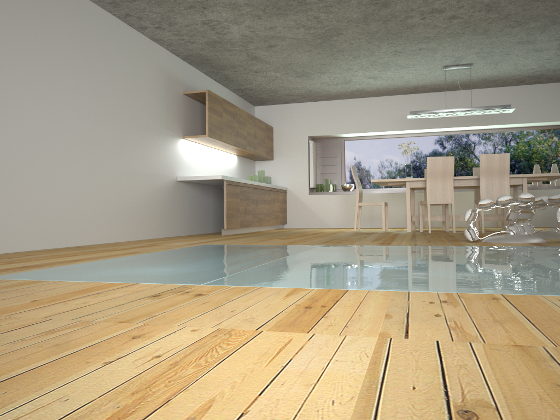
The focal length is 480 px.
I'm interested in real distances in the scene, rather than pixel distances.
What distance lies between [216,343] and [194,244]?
3.69 m

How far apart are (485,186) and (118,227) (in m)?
4.57

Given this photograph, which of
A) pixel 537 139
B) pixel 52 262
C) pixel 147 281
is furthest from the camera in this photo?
pixel 537 139

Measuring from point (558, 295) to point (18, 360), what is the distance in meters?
1.55

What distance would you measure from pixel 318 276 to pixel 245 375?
1325 millimetres

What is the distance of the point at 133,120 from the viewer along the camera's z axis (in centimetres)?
557

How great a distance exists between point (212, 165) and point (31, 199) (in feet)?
12.4

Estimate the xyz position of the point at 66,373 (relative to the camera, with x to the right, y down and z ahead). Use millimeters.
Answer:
(-378, 315, 859)

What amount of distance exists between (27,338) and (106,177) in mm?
4170

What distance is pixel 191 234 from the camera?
6.92 meters

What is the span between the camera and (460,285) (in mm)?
1826

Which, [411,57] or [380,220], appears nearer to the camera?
[411,57]

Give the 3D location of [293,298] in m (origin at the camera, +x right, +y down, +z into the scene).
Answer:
(0.04, 0.34, 1.58)

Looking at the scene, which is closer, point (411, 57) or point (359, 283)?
point (359, 283)

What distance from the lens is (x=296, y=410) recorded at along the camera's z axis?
68cm

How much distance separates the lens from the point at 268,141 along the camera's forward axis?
9269mm

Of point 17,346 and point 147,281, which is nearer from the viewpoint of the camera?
point 17,346

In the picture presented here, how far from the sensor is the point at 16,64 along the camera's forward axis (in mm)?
3957

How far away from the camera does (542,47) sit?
6.47 metres

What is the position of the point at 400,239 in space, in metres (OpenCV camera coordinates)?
(1.23, 0.45, 4.95)

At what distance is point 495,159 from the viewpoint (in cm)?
622

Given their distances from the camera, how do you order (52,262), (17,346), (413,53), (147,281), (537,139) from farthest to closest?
1. (537,139)
2. (413,53)
3. (52,262)
4. (147,281)
5. (17,346)

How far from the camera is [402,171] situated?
30.6ft
